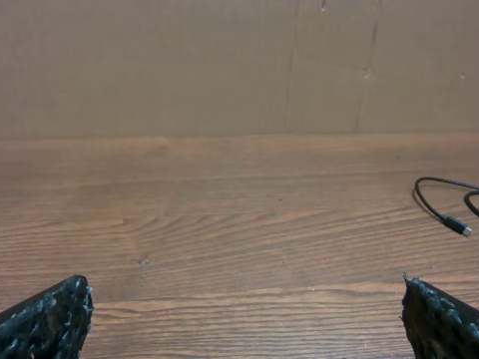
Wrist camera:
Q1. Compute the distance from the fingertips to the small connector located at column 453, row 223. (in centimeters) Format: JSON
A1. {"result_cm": 38.6}

